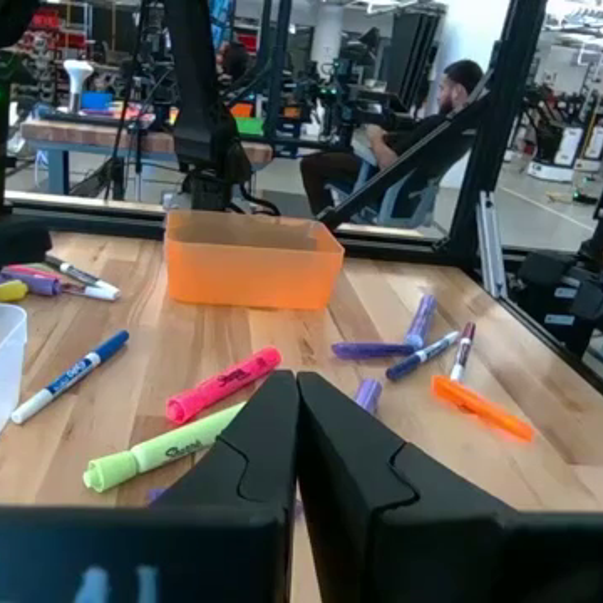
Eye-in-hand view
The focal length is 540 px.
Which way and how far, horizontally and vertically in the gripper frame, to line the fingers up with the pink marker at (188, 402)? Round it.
The gripper should go 6 cm left and 14 cm down.
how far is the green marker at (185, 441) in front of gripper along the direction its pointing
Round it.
Around 20 cm forward.
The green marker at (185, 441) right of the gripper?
No
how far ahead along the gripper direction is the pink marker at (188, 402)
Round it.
23 cm more.
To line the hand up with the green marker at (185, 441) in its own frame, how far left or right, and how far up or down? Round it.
You'd move 5 cm left and 14 cm down.
